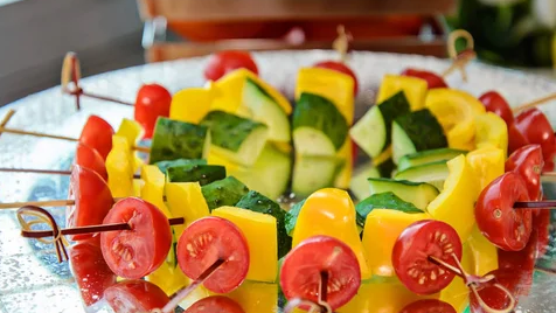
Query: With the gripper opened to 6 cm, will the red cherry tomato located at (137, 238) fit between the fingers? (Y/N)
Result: Y.
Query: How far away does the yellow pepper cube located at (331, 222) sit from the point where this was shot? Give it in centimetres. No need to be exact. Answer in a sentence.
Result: Relative to the camera, the yellow pepper cube located at (331, 222) sits at a depth of 46 cm.
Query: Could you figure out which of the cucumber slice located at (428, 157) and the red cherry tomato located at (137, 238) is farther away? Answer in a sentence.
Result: Comparing the red cherry tomato located at (137, 238) and the cucumber slice located at (428, 157), the more distant object is the cucumber slice.
